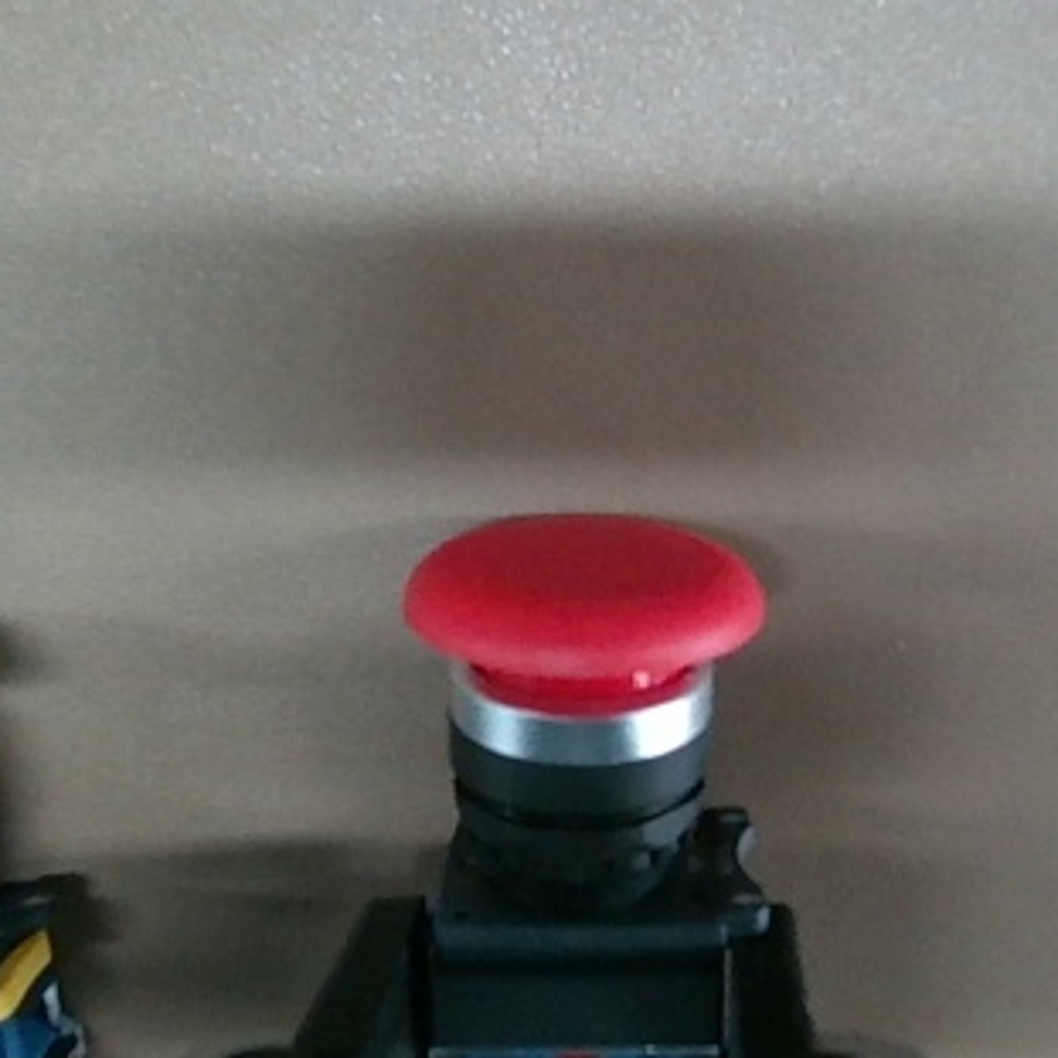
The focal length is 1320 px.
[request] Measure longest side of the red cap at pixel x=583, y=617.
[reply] 3.8 cm
